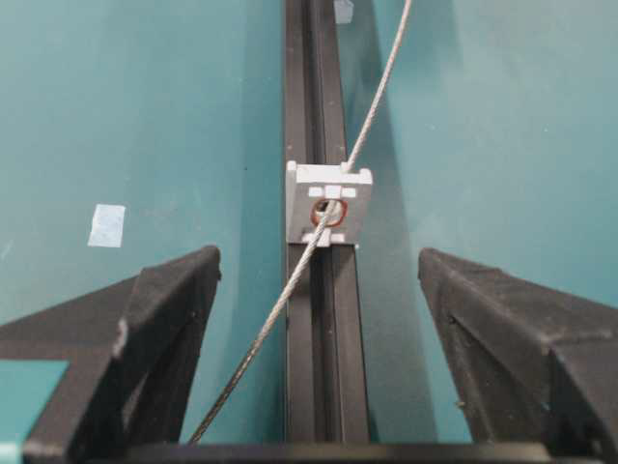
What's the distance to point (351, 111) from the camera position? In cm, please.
26.1

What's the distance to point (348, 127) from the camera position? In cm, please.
25.6

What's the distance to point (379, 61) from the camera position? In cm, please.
28.2

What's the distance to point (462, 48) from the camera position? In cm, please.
29.3

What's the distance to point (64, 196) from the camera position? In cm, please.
22.1

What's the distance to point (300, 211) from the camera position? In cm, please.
16.2

